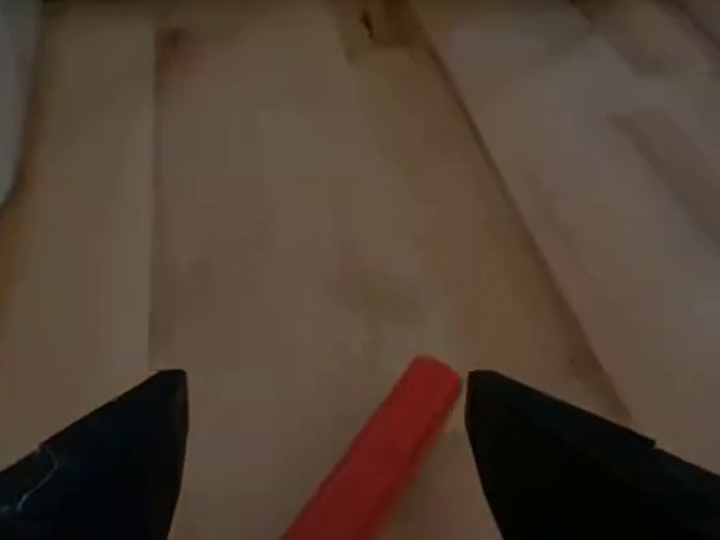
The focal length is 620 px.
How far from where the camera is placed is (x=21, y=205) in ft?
0.692

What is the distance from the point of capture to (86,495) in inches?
2.31

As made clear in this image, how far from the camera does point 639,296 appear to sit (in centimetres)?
22.2

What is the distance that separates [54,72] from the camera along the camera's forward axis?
26.7 cm

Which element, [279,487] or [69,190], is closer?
[279,487]

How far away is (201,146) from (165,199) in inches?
1.33

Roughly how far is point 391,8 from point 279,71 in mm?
89

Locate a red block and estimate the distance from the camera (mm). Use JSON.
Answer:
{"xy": [355, 493], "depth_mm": 140}

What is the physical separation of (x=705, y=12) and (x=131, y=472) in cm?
40.7

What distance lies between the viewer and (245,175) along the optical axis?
0.238 meters

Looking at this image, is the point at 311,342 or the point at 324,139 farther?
the point at 324,139

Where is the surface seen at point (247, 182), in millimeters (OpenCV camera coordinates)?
(-44, -34, 235)

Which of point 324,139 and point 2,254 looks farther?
point 324,139

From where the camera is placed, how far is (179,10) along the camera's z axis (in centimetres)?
31.7

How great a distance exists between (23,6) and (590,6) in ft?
0.963

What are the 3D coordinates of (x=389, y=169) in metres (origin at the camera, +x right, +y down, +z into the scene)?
(0.011, -0.040, 0.251)

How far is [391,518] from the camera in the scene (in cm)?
15.8

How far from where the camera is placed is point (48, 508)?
55 millimetres
